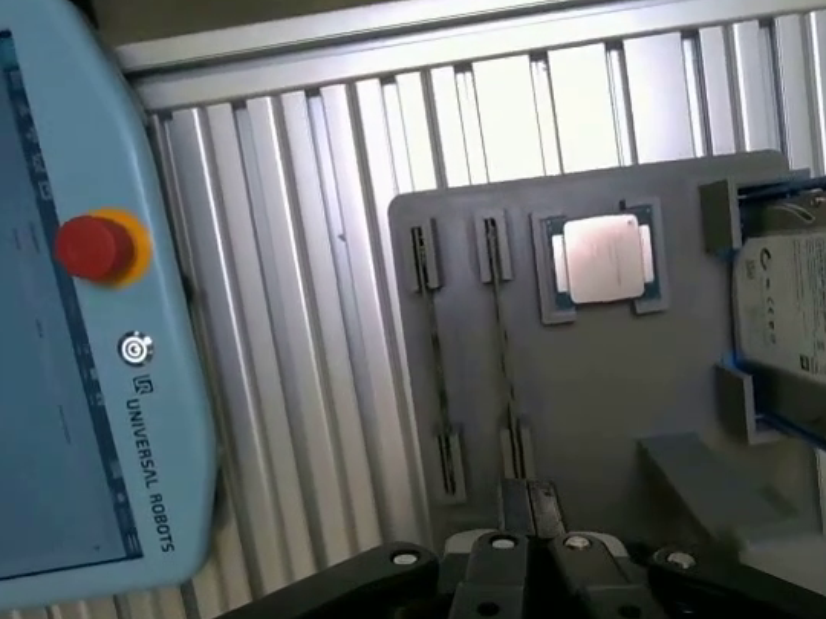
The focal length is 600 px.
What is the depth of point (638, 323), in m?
0.316
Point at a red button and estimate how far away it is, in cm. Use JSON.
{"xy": [94, 246], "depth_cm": 26.3}
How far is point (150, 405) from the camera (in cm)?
29.1
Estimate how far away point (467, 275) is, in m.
0.315
